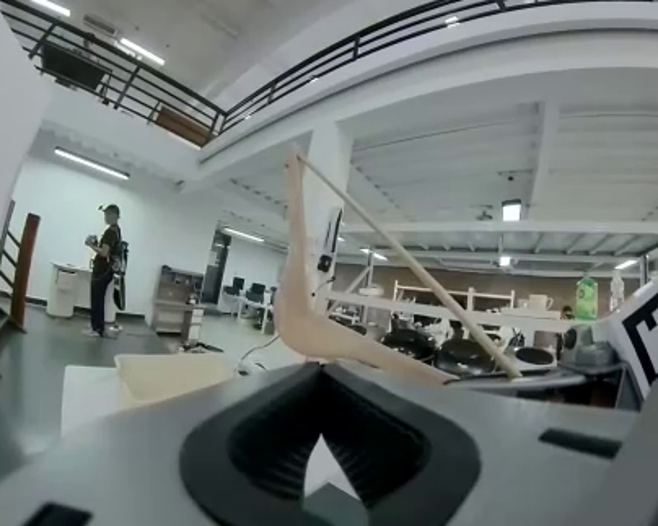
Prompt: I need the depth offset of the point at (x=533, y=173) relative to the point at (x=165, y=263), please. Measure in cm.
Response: -207

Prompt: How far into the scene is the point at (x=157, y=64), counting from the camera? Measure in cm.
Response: 406

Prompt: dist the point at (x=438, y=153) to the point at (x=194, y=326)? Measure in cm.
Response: 482

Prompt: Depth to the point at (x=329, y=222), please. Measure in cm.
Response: 160

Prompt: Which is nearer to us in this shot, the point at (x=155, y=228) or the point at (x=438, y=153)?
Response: point at (x=438, y=153)

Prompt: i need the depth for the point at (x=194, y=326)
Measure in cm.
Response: 429

